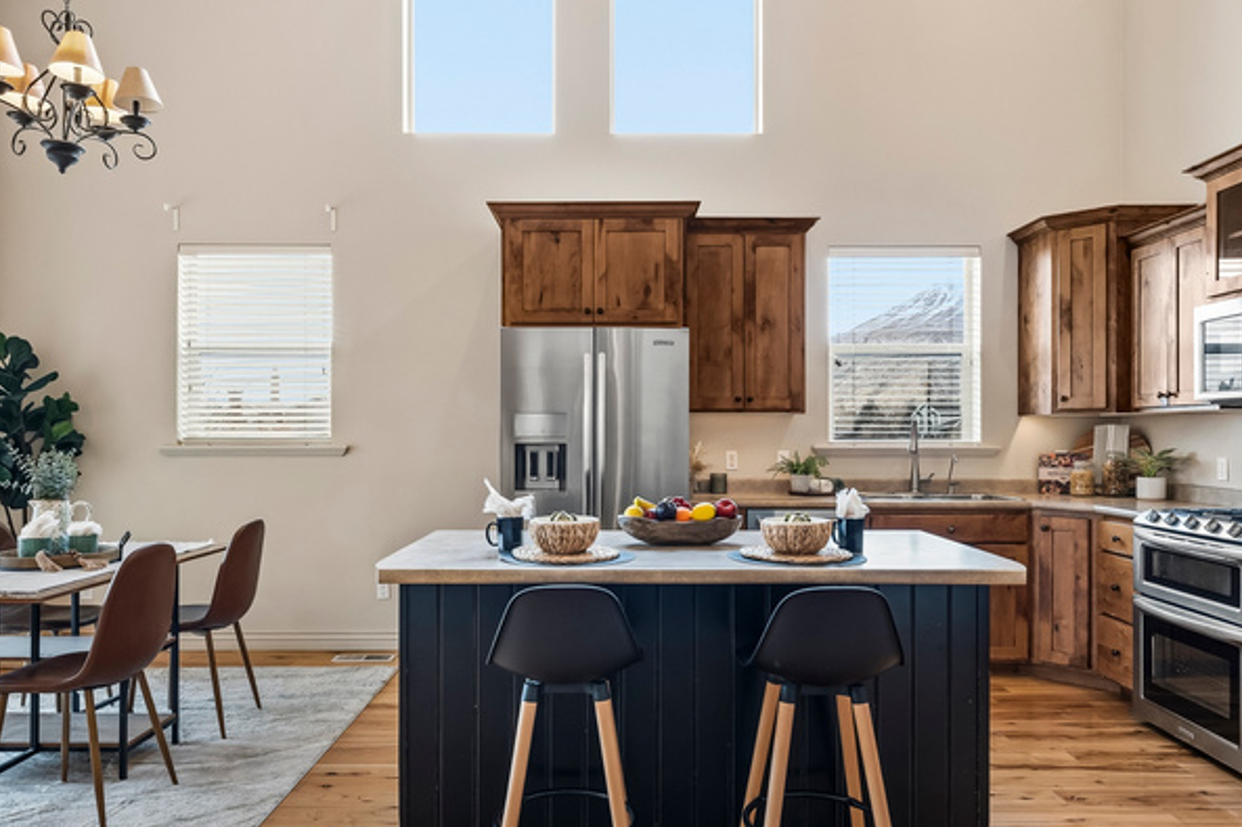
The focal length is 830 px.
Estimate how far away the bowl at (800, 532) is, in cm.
250.0
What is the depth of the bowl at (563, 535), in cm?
249.3
